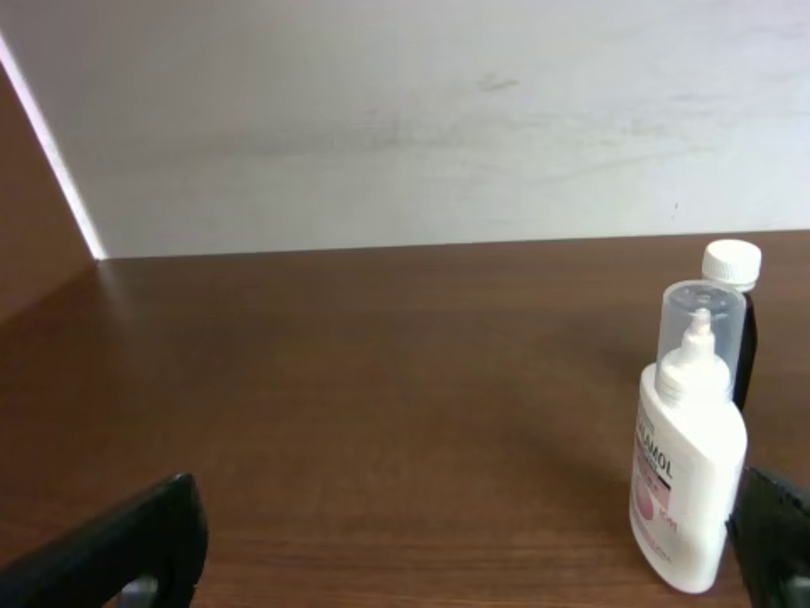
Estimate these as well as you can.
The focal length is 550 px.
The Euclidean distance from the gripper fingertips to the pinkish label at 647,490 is 7.2 in.
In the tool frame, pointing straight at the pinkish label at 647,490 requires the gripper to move down.
